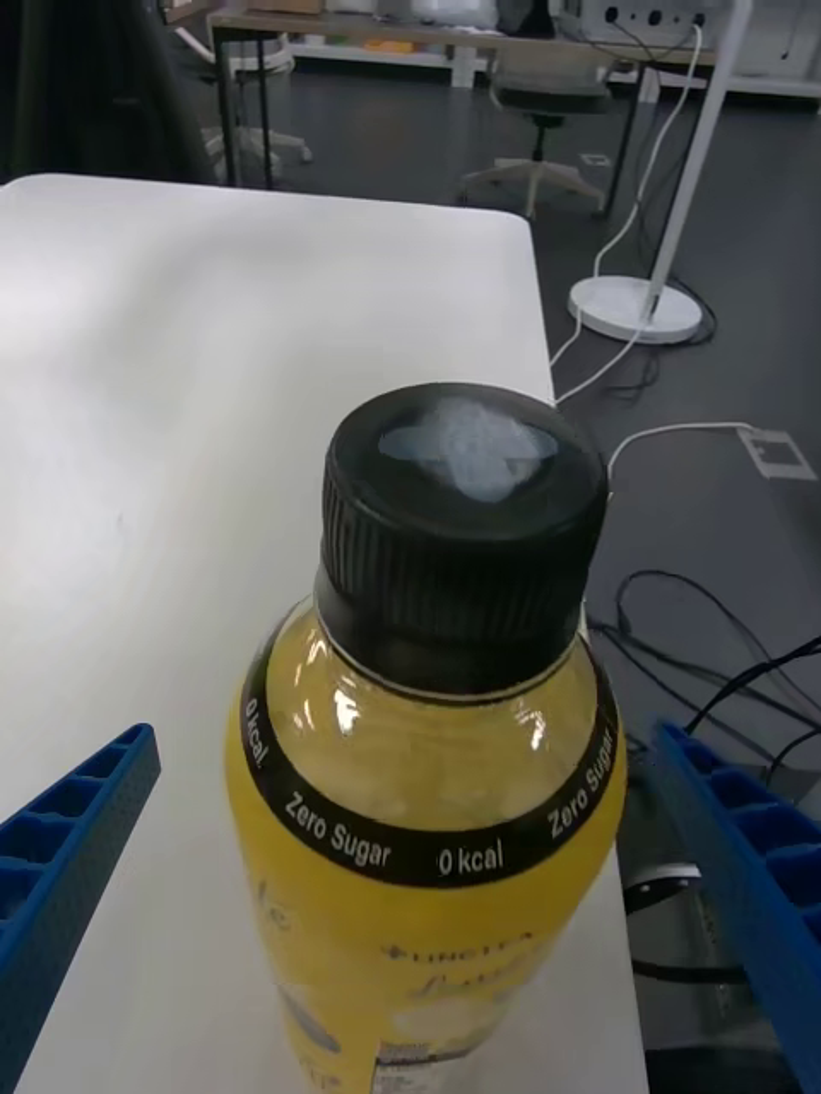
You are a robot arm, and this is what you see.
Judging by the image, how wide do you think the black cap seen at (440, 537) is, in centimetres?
About 2.9cm.
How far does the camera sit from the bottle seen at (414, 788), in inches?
3.1in from the camera.
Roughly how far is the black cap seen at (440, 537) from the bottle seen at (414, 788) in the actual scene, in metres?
0.034m or so.
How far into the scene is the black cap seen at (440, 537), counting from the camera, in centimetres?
Approximately 6.4cm.
